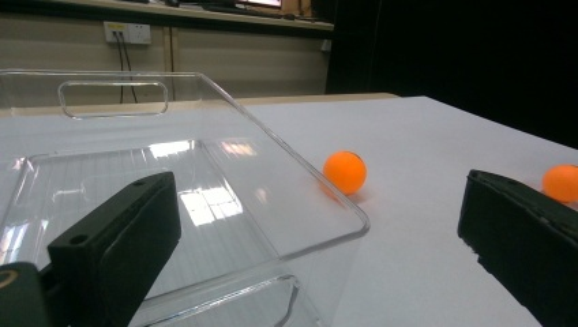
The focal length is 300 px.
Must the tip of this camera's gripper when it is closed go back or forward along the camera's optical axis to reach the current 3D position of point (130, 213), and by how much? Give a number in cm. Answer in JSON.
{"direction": "back", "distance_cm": 4.8}

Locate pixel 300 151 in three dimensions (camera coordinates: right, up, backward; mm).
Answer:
(13, 14, -352)

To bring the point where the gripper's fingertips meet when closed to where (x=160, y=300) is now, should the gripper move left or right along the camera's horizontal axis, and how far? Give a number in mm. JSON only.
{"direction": "left", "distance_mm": 47}

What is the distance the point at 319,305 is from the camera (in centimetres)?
13.1

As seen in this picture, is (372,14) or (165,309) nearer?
(165,309)

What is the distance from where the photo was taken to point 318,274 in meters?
0.117

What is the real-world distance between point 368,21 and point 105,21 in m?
1.120

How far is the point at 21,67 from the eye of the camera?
113.9 cm

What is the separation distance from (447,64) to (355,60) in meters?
0.473

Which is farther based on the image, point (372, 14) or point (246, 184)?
point (372, 14)

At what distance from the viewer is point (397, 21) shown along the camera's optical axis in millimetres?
1264

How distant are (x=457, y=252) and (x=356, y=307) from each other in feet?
0.354

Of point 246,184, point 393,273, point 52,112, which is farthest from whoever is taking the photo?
point 52,112

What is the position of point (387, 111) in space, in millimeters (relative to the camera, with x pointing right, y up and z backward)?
(181, 97, -543)

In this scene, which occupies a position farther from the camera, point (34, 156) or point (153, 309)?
point (34, 156)

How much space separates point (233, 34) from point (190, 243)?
1.497 meters

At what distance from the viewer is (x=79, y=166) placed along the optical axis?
26.3 cm

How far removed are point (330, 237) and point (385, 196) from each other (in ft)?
0.527

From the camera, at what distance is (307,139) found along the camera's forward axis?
1.268 feet

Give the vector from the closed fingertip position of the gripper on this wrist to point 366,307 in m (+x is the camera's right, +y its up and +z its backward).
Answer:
(0.037, -0.079, -0.064)

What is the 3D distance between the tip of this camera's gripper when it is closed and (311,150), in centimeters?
24.7

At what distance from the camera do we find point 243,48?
1557mm

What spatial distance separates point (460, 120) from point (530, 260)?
0.567m

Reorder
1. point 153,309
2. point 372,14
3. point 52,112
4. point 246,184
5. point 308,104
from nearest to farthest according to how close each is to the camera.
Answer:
point 153,309
point 246,184
point 52,112
point 308,104
point 372,14

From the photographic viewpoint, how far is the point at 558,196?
0.314 m

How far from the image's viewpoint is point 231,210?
23.8cm

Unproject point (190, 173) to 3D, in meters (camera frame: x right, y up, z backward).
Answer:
(-0.093, -0.010, -0.278)
